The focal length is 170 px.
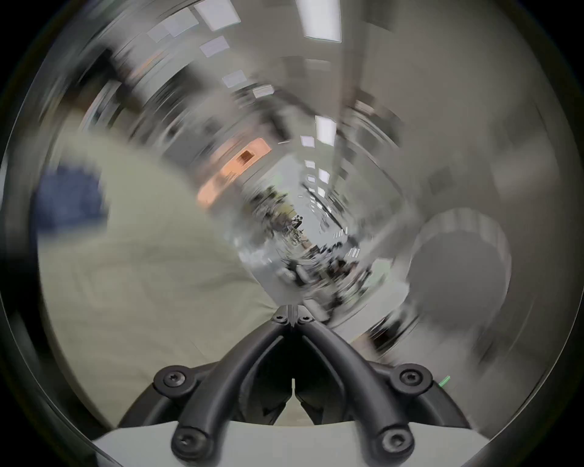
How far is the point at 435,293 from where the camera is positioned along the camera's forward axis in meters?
0.887

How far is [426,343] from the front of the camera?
2.685 ft
